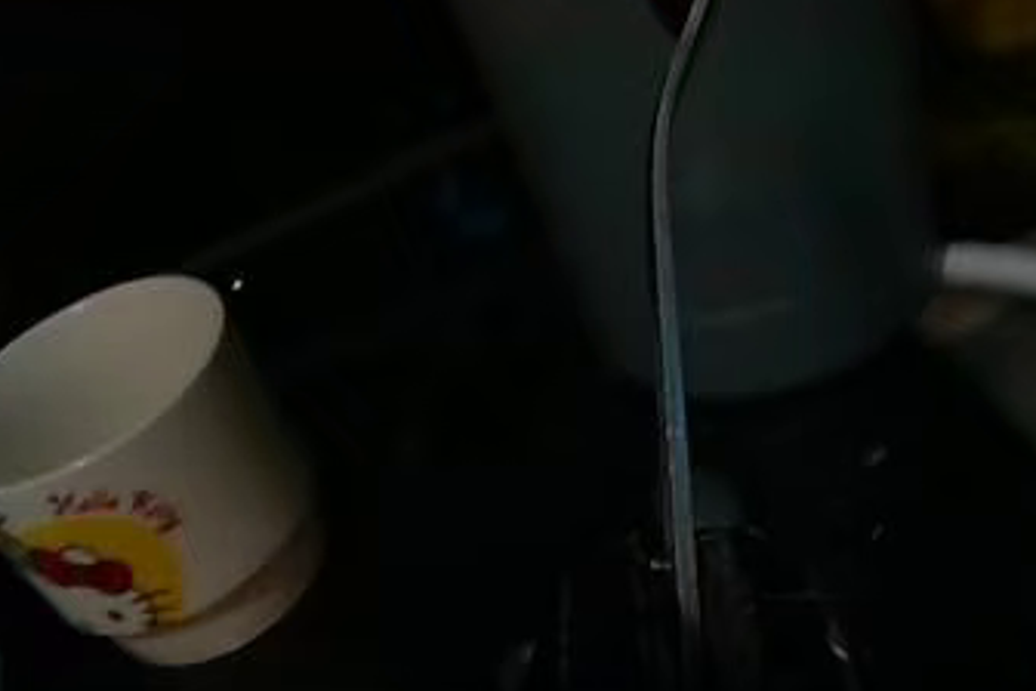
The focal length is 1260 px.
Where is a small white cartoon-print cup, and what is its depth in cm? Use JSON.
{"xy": [127, 467], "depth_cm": 29.9}
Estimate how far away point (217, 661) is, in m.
0.349
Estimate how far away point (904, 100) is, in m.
0.327
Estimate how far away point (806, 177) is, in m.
0.317
